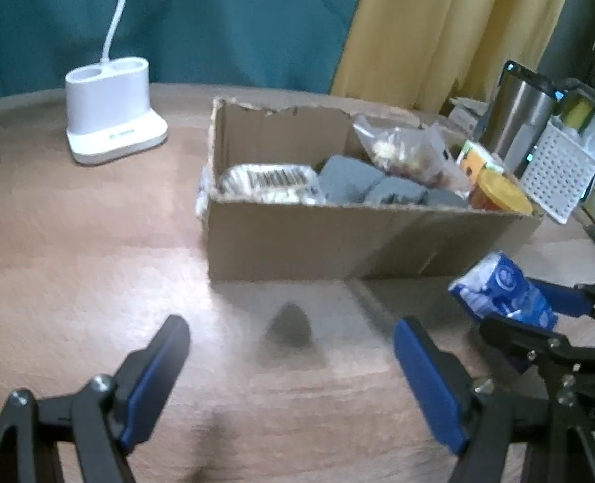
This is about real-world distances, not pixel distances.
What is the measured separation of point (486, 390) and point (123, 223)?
22.8 centimetres

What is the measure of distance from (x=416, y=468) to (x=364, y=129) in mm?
239

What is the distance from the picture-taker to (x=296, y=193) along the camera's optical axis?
18.5 cm

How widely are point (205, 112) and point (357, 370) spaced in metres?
0.33

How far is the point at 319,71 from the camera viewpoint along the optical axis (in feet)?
1.48

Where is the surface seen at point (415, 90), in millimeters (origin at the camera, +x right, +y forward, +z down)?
(213, 494, -270)

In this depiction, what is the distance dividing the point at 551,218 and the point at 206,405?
1.580 ft

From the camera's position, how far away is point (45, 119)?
0.946 ft

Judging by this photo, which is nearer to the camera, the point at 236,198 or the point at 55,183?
the point at 236,198

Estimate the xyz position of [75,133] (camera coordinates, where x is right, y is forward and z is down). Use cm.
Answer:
(-22.3, 24.8, -11.0)

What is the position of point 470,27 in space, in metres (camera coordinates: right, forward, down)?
(0.326, 0.425, -0.397)

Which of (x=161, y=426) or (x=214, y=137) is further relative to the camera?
(x=214, y=137)

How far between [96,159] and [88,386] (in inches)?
9.56

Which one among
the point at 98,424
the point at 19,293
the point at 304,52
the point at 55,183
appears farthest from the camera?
the point at 304,52

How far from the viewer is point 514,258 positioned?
26.5 centimetres

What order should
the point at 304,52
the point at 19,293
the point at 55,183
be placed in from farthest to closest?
the point at 304,52 > the point at 55,183 > the point at 19,293

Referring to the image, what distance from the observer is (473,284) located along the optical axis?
16.6 cm

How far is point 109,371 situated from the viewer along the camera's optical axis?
0.13 m

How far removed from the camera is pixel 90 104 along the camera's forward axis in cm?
23.6

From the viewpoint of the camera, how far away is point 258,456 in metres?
0.12

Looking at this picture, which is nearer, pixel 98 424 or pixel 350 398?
pixel 98 424

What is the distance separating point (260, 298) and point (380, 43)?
44.2 centimetres

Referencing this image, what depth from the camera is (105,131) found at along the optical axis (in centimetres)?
26.1
